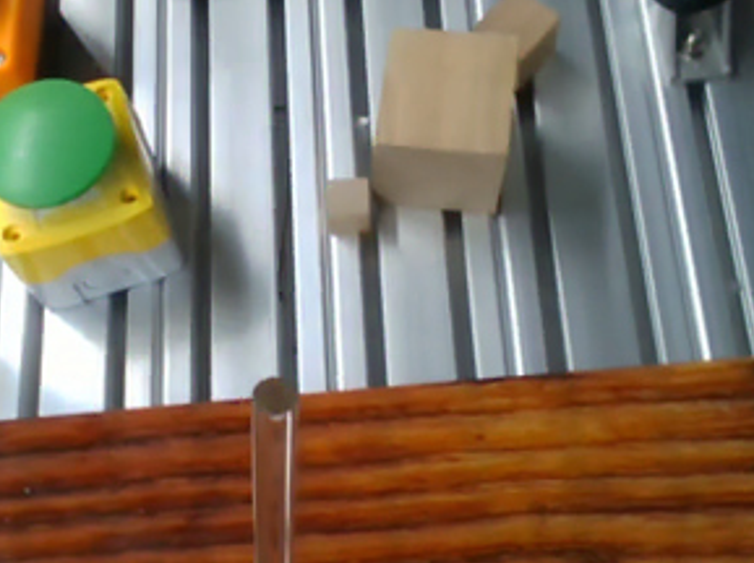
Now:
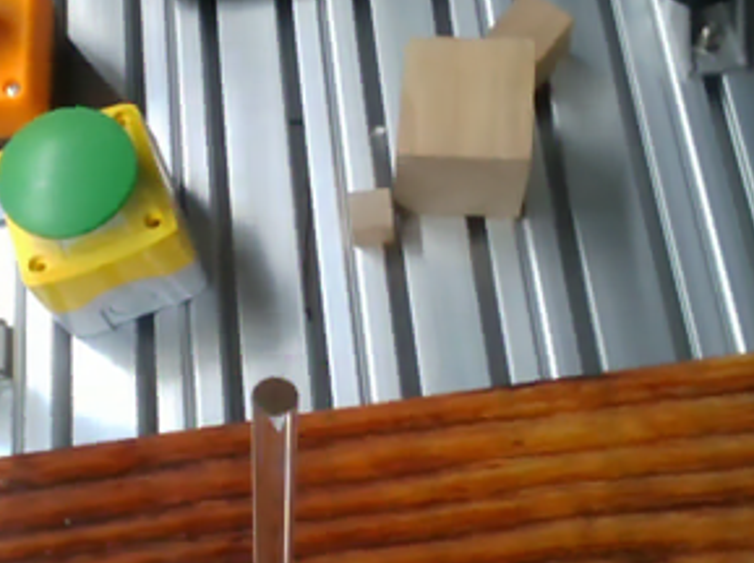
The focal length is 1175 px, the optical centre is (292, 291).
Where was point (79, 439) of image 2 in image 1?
[45, 410]
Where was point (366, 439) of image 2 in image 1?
[329, 425]
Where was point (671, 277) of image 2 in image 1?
[642, 281]
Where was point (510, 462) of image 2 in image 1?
[469, 456]
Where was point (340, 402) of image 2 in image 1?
[306, 388]
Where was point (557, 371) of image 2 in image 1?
[522, 368]
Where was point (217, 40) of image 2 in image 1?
[207, 22]
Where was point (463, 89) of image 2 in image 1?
[444, 83]
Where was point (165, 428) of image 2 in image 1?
[132, 404]
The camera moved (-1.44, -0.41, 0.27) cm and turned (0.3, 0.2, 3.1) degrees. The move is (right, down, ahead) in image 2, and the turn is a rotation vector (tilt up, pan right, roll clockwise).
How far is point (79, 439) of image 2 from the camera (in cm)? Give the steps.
Match in image 1: (45, 410)
Lens distortion: small
With the camera's turn undone = (45, 410) rotated by (-0.3, -0.2, -3.1) degrees = (48, 430)
Parallax in x = 48 - 79 = -31 px
Pixels from centre = 48 - 292 = -244 px
Depth = (focal length * move right - pixels from centre * move ahead) / parallax = (1175 * (-1.44) - (-244) * 0.27) / (-31) = (-1692 - (-65.88)) / (-31) = -1626.12 / (-31) = 52.5 cm
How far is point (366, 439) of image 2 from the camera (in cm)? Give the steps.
Match in image 1: (329, 425)
Lens distortion: small
With the camera's turn undone = (329, 425) rotated by (-0.3, -0.2, -3.1) degrees = (332, 429)
Parallax in x = 332 - 366 = -34 px
Pixels from centre = 332 - 292 = 40 px
Depth = (focal length * move right - pixels from centre * move ahead) / parallax = (1175 * (-1.44) - 40 * 0.27) / (-34) = (-1692 - 10.8) / (-34) = -1702.8 / (-34) = 50.1 cm
